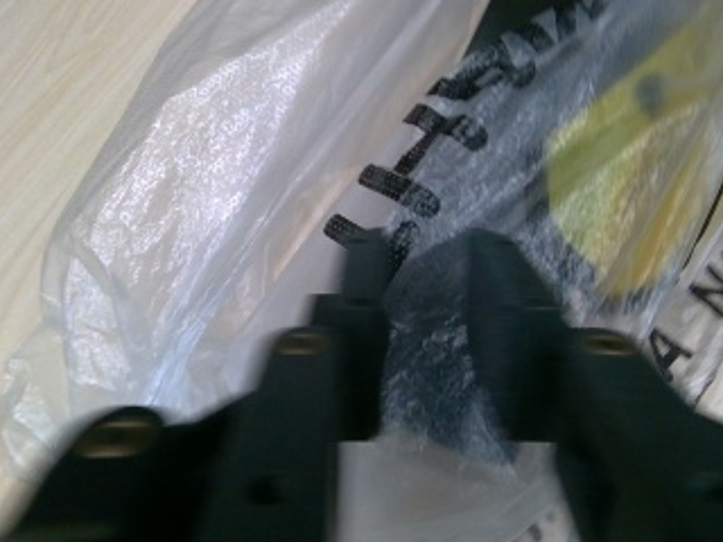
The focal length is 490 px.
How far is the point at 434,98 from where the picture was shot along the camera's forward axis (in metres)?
0.14

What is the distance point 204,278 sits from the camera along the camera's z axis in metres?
0.18

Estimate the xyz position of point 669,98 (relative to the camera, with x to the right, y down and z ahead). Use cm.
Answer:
(10.0, -5.6, 15.2)

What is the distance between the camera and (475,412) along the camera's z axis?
0.13 m

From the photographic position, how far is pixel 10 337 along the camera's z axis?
199 millimetres

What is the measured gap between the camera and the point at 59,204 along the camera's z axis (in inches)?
8.47

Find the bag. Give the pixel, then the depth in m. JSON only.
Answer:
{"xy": [195, 226], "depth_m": 0.183}

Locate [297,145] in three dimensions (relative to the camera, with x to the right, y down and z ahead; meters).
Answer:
(-0.023, -0.046, 0.180)

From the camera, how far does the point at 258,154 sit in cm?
18.3

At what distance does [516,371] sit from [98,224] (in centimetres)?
16.8

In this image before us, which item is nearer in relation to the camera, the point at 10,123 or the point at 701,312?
the point at 701,312

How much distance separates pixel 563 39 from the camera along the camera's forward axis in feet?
0.49

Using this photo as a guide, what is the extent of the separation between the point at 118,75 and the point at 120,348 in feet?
0.43

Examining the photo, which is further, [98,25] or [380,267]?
[98,25]

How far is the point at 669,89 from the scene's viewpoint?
6.02 inches

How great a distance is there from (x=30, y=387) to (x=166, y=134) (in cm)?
10.8

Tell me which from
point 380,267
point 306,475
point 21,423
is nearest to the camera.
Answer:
point 306,475

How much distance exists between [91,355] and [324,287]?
0.322ft
